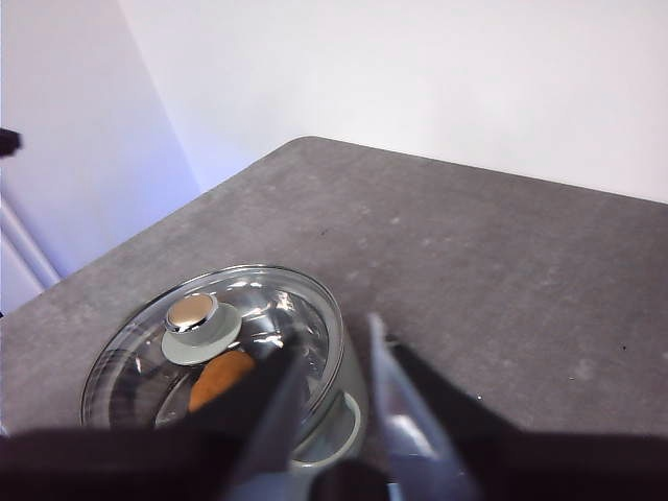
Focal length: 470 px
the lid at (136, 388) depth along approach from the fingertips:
0.265 m
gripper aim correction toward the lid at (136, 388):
left 0.200 m, then down 0.221 m
